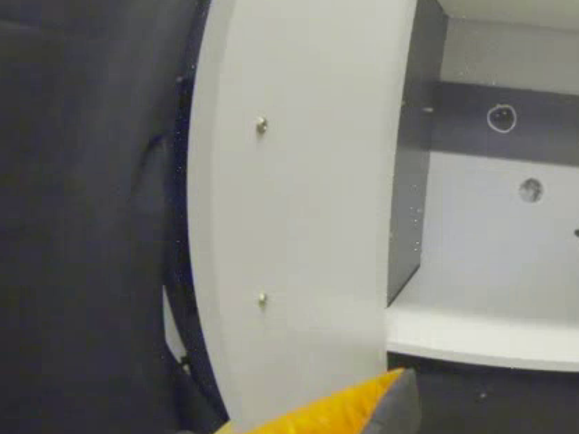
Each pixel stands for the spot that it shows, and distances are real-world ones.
distance between the spot at 443,150 and the spot at 322,301: 17.8 in.
the spot at 194,167 / the spot at 576,419 distance: 25.3 in.
lens-to-spot at 299,153 distance: 10.5 in.
the spot at 443,150 camera range: 26.3 in.
